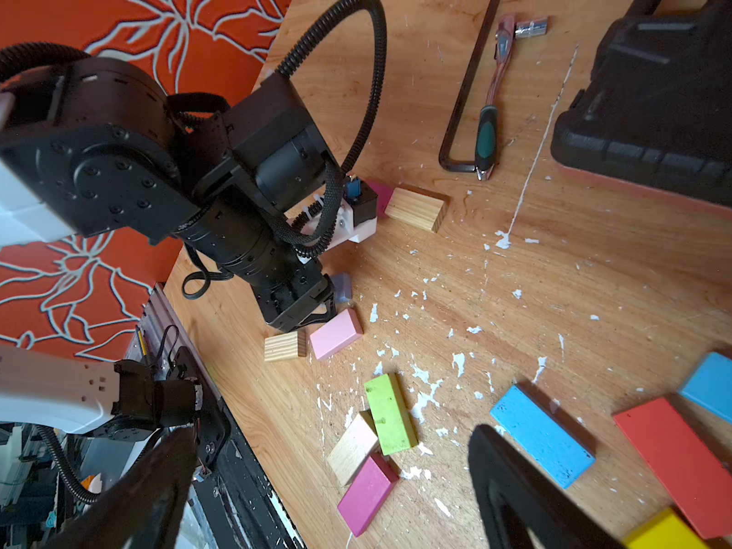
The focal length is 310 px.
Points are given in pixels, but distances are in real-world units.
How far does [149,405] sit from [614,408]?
0.50 meters

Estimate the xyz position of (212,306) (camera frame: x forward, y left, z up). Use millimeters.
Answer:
(508, 268, -52)

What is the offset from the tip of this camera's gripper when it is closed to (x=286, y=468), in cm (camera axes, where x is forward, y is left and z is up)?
(25.9, 8.4, -16.2)

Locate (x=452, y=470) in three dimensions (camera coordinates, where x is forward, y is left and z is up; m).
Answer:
(0.269, -0.070, -0.152)

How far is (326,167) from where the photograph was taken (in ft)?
0.73

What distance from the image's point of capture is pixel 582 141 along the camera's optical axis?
220 millimetres

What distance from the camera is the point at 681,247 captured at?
229 mm

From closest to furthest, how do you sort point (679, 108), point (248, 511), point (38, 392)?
point (679, 108) → point (38, 392) → point (248, 511)

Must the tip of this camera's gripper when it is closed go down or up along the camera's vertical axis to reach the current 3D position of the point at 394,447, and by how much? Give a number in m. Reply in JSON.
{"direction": "down", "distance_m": 0.095}

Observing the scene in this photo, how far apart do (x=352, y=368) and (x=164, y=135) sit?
0.862 feet

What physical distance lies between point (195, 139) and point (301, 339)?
0.795 ft

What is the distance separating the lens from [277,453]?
36.6 cm

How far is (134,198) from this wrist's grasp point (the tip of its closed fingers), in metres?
0.17

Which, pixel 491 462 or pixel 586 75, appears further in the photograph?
pixel 586 75

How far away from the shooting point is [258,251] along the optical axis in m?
0.25

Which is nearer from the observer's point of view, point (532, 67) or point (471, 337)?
point (471, 337)

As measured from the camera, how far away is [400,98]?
0.38m

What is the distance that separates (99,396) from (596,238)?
51.8 cm

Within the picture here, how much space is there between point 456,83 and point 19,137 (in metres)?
0.37

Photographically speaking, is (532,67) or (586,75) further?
(532,67)

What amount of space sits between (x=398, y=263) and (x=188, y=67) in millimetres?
554

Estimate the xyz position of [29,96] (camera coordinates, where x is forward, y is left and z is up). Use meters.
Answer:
(0.144, 0.180, 0.089)

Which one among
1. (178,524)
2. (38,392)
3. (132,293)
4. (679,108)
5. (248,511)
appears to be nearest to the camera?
(178,524)

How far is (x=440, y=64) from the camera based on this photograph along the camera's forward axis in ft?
1.19

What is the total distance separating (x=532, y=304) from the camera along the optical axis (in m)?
0.27

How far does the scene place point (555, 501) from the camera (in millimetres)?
71

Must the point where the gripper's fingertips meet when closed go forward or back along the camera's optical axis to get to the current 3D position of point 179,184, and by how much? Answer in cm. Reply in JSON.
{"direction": "forward", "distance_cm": 8.2}
